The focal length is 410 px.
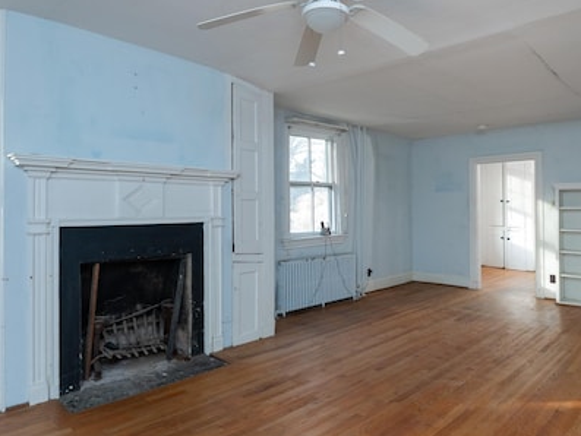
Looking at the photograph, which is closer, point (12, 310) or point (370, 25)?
point (370, 25)

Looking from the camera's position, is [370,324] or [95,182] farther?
[370,324]

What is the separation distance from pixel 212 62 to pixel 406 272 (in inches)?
200

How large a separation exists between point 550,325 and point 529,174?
497 cm

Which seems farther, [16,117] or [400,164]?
[400,164]

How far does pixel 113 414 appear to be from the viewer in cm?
268

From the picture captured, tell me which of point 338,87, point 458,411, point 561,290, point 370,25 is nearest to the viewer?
point 370,25

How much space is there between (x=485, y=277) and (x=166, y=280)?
247 inches

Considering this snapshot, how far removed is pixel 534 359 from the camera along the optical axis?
3509 mm

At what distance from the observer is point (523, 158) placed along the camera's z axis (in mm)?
5917

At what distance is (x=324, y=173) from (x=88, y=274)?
355cm

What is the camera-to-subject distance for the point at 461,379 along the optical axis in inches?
123

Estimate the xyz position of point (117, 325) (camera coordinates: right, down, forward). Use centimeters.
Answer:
(-146, 91, 356)

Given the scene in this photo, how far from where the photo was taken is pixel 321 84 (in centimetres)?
400

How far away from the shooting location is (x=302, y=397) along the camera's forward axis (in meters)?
2.88

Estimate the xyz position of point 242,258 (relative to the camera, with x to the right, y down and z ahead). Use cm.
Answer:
(-46, 38, 395)

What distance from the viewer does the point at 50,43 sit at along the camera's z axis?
281 cm

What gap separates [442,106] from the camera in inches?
189

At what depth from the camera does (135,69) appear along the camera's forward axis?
3186mm

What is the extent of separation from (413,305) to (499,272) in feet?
12.4

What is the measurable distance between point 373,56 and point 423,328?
289 cm

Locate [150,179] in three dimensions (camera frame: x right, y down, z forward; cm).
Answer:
(-111, -31, 328)

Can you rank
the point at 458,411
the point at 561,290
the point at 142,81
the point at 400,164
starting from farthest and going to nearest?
the point at 400,164 → the point at 561,290 → the point at 142,81 → the point at 458,411
